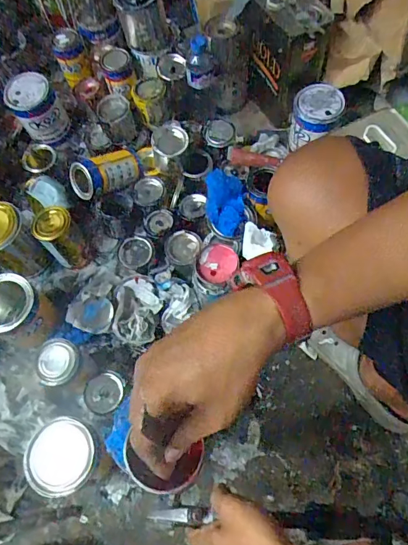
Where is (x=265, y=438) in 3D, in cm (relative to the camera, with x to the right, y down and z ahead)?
(10.9, 29.1, 73.8)

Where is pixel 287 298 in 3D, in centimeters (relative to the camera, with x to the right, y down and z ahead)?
(6.3, 2.0, 31.0)

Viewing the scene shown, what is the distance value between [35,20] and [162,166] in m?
0.634

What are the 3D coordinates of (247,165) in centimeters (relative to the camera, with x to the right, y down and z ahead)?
(9.1, -22.1, 84.4)

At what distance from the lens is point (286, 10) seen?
772mm

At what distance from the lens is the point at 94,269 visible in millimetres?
858

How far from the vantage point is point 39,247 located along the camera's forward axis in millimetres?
799

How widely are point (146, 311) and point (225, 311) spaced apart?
0.490 m

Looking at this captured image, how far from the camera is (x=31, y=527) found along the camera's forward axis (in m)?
0.691

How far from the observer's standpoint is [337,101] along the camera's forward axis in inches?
32.20

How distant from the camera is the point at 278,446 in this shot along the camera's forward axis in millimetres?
732

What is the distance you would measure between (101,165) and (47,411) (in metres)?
0.453

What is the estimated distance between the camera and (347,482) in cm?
69.7

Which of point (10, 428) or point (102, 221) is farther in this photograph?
point (102, 221)

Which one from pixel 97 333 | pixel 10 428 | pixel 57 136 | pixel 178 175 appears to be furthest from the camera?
pixel 57 136

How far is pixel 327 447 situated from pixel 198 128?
685mm

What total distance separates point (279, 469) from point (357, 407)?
0.172 meters

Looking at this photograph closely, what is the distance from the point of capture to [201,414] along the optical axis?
309 millimetres

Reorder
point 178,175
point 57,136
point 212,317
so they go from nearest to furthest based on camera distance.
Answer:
1. point 212,317
2. point 178,175
3. point 57,136

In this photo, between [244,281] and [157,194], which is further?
[157,194]

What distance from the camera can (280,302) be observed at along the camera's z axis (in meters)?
0.309

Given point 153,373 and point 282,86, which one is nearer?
point 153,373

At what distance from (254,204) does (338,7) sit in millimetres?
572
